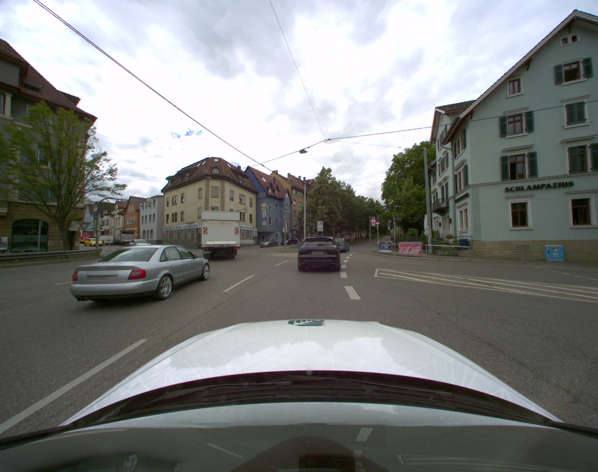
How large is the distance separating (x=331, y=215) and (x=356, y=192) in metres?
16.9

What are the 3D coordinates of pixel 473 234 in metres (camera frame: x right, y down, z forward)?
(13.44, -0.02, 17.69)

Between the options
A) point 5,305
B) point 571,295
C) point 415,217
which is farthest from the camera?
point 415,217

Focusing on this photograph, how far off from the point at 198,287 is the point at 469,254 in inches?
760

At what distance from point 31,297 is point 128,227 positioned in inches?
2404

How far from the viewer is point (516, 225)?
1704cm

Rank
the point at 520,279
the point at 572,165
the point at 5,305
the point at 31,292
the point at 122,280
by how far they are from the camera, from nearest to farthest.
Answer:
the point at 122,280 < the point at 5,305 < the point at 31,292 < the point at 520,279 < the point at 572,165

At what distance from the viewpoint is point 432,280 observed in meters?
7.90

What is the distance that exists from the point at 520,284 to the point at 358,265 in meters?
6.64

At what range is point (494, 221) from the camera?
16912mm

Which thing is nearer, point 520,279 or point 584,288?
point 584,288

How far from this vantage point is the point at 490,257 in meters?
16.9

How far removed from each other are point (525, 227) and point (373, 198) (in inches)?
1895

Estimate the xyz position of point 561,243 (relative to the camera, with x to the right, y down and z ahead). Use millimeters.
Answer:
(17593, 560, 15259)

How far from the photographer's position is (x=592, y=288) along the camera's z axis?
6.84 meters

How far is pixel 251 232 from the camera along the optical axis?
44.9 metres

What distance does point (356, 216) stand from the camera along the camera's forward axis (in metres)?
41.7

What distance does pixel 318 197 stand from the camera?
35.4 metres

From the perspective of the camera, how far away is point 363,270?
10.4 meters

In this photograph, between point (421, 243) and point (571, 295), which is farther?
point (421, 243)

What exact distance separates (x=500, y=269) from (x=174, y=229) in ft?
147

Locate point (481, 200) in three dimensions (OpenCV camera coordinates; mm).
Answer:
(13787, -2610, 17264)

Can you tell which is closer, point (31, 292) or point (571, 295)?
point (571, 295)
